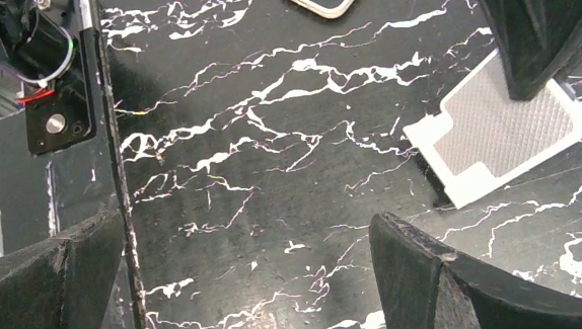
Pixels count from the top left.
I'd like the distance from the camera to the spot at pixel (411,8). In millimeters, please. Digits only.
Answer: 393
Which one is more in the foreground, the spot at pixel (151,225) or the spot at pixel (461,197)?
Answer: spot at pixel (461,197)
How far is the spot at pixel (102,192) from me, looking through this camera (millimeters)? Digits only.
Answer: 392
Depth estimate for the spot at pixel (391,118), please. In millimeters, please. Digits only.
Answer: 365
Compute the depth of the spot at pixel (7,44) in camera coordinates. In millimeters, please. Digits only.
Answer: 353
